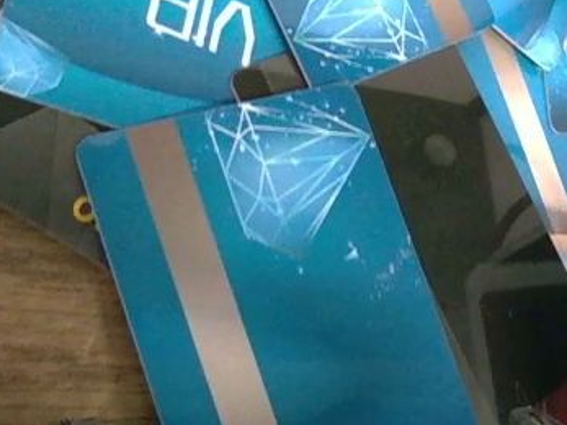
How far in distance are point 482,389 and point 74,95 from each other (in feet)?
0.314

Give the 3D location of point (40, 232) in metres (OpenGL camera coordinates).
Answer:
(-0.039, -0.003, -0.103)

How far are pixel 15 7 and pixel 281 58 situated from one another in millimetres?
48

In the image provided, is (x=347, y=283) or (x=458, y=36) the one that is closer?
(x=347, y=283)

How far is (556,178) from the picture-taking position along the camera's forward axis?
0.513 ft

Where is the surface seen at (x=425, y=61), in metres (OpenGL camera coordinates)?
(0.031, 0.033, -0.138)

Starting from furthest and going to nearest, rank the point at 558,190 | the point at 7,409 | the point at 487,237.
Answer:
the point at 558,190, the point at 487,237, the point at 7,409

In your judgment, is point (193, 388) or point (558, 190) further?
point (558, 190)

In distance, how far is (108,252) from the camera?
4.05 inches

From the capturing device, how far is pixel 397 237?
122mm

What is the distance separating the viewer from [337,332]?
0.112 metres

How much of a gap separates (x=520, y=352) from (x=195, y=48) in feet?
0.299

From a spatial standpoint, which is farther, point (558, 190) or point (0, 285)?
point (558, 190)

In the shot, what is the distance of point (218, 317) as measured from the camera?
0.106 metres

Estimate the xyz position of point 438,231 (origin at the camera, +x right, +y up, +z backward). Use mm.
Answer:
(32, -4, -130)

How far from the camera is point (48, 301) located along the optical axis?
0.336 ft

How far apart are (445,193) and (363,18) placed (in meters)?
0.040

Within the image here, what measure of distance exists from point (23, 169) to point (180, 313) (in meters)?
0.033

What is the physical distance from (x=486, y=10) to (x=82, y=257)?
0.349 ft

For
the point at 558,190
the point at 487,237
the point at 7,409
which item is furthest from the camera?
the point at 558,190

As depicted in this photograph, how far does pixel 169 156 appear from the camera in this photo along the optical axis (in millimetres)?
110

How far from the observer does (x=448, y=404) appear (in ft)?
0.384

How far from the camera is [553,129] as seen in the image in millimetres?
157
